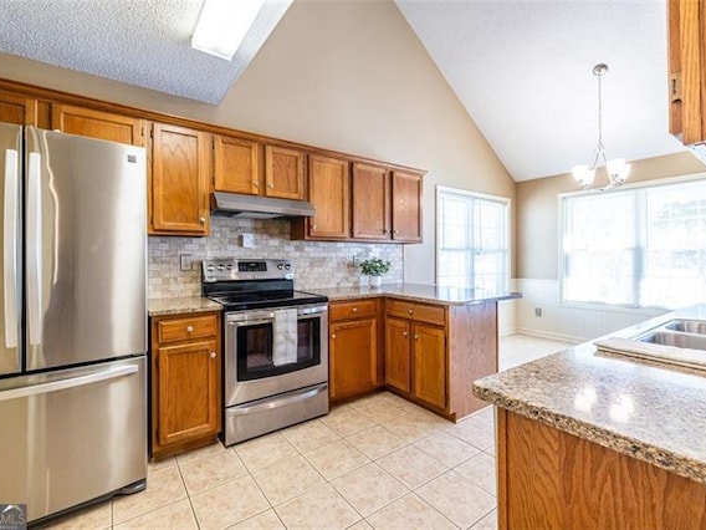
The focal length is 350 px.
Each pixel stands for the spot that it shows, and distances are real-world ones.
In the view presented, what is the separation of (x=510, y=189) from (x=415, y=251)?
2509 mm

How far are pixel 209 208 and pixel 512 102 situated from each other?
13.3ft

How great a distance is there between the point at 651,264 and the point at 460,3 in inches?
152

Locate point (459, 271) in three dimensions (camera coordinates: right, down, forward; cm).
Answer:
(148, 9, 493)

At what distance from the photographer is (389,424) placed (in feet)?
8.57

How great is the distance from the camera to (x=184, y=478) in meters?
1.98

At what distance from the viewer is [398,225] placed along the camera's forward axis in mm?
3695

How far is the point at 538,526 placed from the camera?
0.84 m

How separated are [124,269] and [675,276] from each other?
221 inches

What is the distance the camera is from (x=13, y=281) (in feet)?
4.97

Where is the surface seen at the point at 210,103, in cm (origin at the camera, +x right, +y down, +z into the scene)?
(-117, -132, 285)

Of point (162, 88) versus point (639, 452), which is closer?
point (639, 452)

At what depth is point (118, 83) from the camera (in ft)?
8.16

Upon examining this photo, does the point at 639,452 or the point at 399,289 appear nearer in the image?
the point at 639,452

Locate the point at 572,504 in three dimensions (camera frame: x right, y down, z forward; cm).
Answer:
(49, 53, 79)

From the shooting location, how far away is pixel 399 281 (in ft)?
13.5

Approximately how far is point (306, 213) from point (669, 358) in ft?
7.72

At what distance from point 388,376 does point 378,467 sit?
108 cm

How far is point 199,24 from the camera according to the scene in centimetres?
189

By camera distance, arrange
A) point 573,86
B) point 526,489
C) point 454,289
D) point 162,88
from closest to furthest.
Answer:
point 526,489
point 162,88
point 454,289
point 573,86

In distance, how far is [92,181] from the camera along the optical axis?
173 cm

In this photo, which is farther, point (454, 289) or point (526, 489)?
point (454, 289)

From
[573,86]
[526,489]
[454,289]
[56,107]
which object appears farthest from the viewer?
[573,86]
